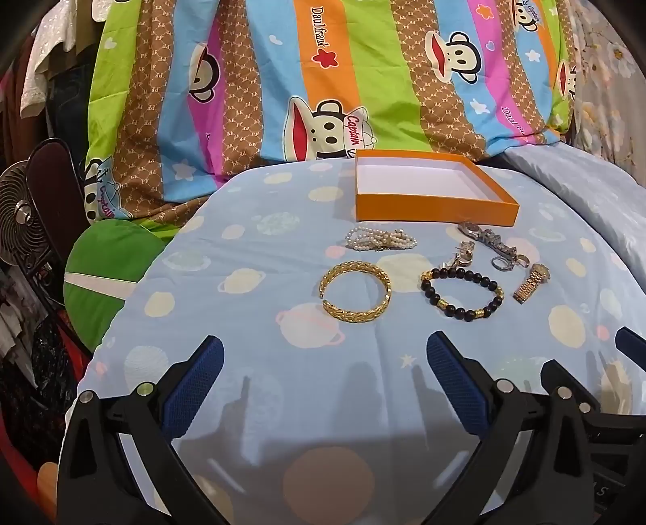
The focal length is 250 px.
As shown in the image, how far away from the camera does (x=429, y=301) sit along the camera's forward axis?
181 mm

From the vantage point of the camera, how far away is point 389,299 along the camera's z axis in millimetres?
185

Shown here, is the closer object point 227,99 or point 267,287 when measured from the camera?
point 267,287

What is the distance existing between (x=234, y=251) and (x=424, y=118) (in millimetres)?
553

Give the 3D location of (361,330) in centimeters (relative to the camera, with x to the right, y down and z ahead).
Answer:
(2.8, 4.8, 17.0)

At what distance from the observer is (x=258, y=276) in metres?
0.225

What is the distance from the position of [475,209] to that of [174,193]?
0.611 metres

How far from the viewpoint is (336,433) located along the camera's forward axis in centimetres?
11.6

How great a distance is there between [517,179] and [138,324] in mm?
659

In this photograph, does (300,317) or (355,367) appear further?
(300,317)

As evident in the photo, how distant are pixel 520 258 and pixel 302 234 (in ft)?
0.793

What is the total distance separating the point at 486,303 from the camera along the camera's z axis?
6.70 inches

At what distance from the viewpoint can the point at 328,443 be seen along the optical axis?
11.2 centimetres

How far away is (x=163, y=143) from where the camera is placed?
1.446 ft

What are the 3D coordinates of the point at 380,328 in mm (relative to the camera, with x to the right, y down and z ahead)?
(41, 47, 169)

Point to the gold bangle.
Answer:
(355, 291)

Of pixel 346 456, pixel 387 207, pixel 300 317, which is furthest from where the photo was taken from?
pixel 387 207

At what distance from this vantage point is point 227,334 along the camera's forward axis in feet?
0.582
